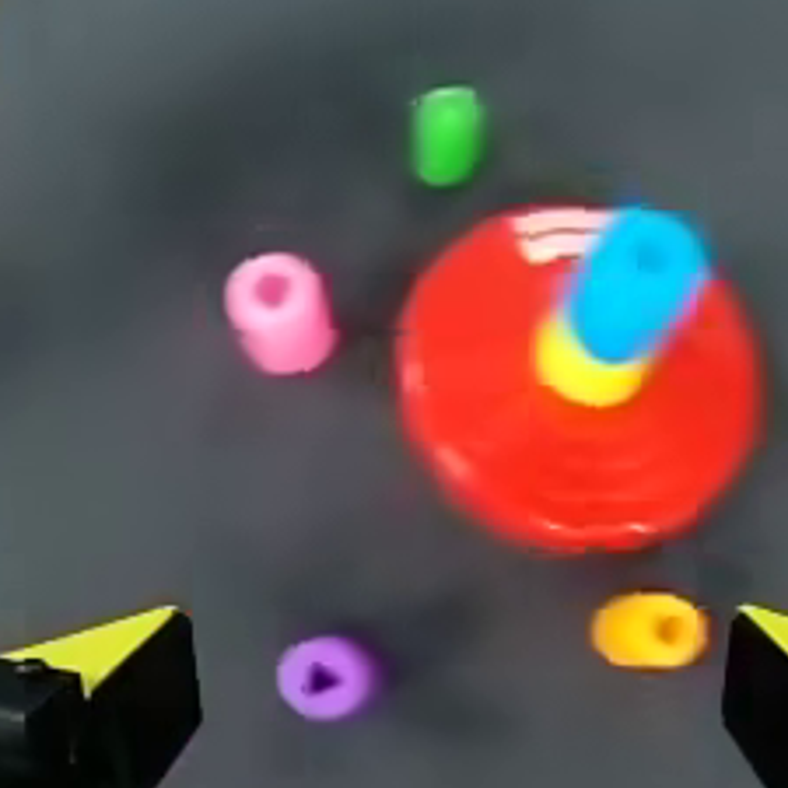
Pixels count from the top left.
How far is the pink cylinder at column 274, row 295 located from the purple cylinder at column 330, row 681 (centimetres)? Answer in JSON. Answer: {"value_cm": 16.4}
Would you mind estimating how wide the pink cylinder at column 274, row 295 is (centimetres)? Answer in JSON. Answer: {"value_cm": 4.1}
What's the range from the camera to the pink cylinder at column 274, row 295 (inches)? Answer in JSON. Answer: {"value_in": 12.4}
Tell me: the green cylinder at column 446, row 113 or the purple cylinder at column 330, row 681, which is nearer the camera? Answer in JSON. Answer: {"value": "purple cylinder"}
